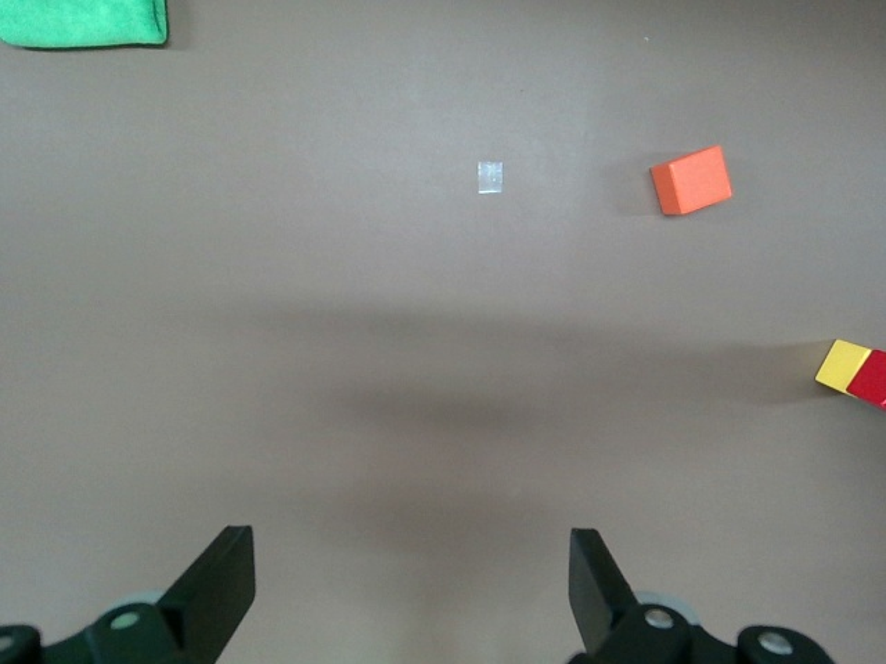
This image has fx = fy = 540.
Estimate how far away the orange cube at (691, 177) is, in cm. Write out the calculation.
Actual size ≈ 5.1 cm
Edge pixels: (684, 155), (701, 208)
Size in the image = √((701 - 684)² + (208 - 155)²) = 56 px
Depth = focal length × actual size / size in the image = 540 × 5.1 / 56 = 49.2 cm
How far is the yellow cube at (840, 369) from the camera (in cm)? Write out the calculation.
Actual size ≈ 4.8 cm
Edge pixels: (831, 387), (853, 345)
Size in the image = √((853 - 831)² + (387 - 345)²) = 47 px
Depth = focal length × actual size / size in the image = 540 × 4.8 / 47 = 55.1 cm
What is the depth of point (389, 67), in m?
0.516
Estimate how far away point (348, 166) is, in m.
0.538
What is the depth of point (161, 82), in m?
0.521
